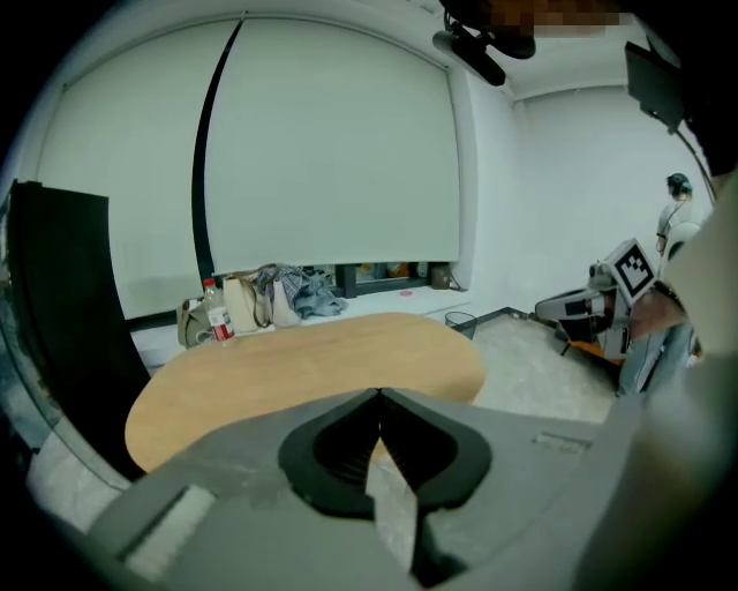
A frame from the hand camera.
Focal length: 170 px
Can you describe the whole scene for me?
Your dark gripper jaws are in the foreground, pointing toward a light wooden table with rounded ends. Beyond it, bags and cloth are piled on a white ledge beneath large pale blinds, and a tall black object stands on the left. On the right, a person stands near some equipment that has a black-and-white square marker on it.
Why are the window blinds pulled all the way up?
They aren't pulled up; they are lowered over most of the window.
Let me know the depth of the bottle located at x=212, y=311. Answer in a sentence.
The range from the camera to the bottle located at x=212, y=311 is 407 mm.
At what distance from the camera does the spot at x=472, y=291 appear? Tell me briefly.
The depth at the spot at x=472, y=291 is 1307 mm.
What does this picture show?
A wide-angle view over your gripper shows a wooden-topped table in a white room, with window blinds behind it and a person off to the right.
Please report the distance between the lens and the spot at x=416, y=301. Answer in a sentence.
From the look of it, the spot at x=416, y=301 is 1121 mm from the camera.
